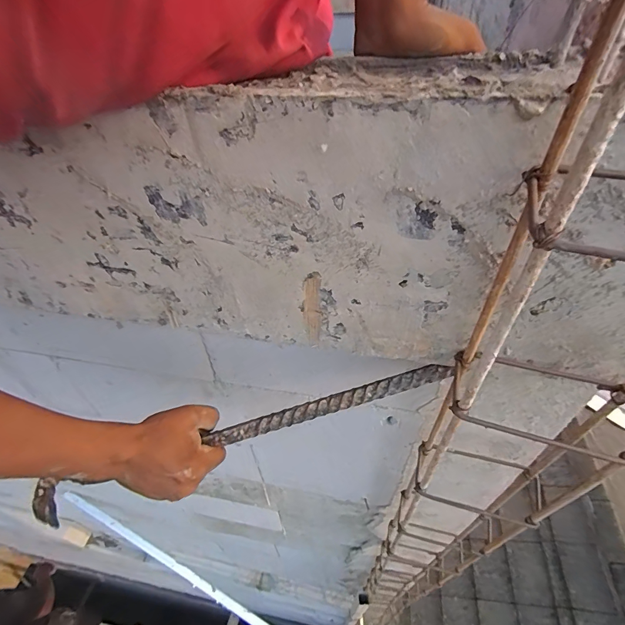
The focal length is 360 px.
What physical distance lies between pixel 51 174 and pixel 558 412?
0.59 meters

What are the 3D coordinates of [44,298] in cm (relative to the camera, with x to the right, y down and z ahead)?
(-32.0, -1.7, 42.6)

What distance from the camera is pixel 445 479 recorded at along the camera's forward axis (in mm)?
619

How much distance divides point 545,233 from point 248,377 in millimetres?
427

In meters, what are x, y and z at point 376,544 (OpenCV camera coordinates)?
(0.179, 0.651, 1.000)

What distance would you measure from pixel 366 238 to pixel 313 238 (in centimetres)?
4.2

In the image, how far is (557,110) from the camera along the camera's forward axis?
19.2 centimetres

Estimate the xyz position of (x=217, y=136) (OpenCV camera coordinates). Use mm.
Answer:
(-64, -119, 242)

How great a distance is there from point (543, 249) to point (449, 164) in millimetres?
81

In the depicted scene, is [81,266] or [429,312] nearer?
[429,312]

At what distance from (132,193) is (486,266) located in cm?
28.4

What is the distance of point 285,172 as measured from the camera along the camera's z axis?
250 mm

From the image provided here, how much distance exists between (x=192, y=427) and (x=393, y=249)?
0.26m

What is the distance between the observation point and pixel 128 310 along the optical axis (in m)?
0.40

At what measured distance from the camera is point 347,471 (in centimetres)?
69.4

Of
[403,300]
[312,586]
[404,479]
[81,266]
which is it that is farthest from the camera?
[312,586]

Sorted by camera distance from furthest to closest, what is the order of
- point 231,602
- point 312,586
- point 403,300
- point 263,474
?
point 312,586 → point 231,602 → point 263,474 → point 403,300

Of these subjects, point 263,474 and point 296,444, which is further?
point 263,474

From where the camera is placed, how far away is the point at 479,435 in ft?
1.67

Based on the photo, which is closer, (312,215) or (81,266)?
(312,215)

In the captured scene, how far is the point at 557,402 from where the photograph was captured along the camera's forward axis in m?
0.43

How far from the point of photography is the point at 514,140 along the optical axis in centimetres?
20.8

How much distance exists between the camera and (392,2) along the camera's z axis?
27.1cm
